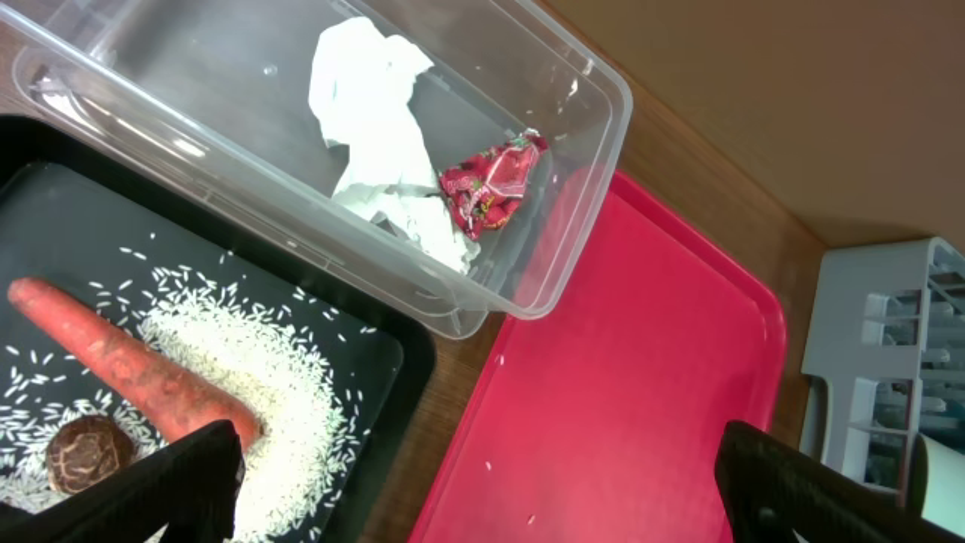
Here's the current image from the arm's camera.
**distance gripper fingertips→the red wrapper, in mm?**
284

**Left or right of the gripper: the carrot?**
left

**my fingertips and the white tissue, less than 500 millimeters apart? Yes or no?**
yes

**How much distance separates the camera from the carrot, in mm?**
257

